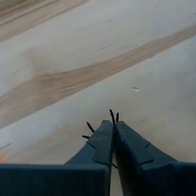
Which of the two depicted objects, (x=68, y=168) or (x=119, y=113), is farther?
(x=119, y=113)

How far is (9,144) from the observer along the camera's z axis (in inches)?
4.45

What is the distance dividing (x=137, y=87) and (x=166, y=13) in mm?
61

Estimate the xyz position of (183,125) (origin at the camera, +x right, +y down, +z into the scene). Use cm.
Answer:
(5.6, 1.8, 11.5)

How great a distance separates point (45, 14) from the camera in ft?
0.422

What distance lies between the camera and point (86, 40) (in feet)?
0.409

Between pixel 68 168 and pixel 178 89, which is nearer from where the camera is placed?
pixel 68 168

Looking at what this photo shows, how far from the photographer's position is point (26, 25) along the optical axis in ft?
0.417

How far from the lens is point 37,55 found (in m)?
0.123

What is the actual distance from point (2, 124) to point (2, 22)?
0.074 meters

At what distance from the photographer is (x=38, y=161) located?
0.111 m

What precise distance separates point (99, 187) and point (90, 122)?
79mm

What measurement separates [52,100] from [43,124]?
0.016 metres

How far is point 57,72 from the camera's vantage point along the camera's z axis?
12.1 centimetres

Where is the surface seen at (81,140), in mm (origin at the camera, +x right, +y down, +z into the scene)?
(-11, 27, 113)

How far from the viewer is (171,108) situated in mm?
117

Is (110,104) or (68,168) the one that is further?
(110,104)
